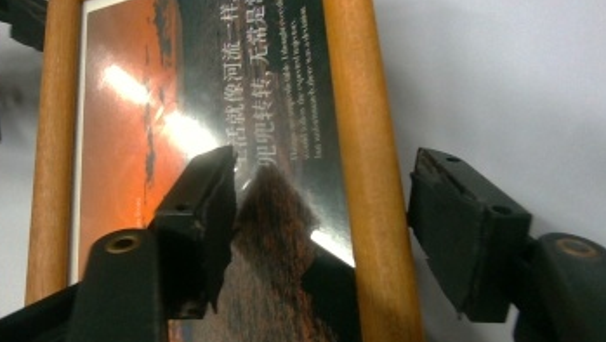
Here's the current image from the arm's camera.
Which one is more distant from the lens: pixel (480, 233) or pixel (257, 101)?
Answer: Pixel (257, 101)
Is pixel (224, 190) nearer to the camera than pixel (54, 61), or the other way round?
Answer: Pixel (224, 190)
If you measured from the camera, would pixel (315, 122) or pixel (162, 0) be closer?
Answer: Pixel (315, 122)
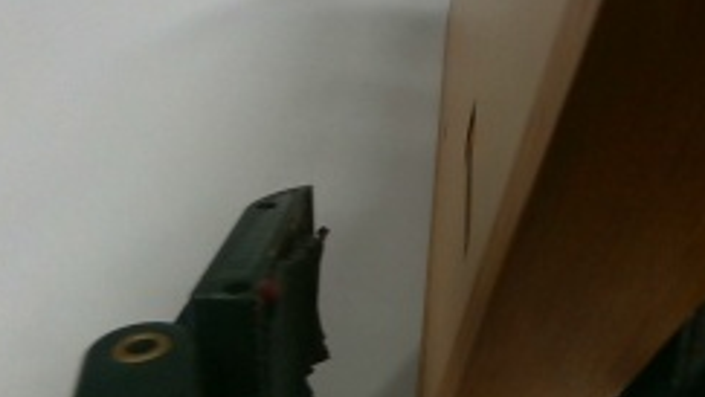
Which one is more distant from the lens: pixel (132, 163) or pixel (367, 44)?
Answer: Pixel (367, 44)
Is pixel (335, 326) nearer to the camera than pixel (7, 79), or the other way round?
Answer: Pixel (335, 326)
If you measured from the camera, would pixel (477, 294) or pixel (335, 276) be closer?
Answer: Pixel (477, 294)
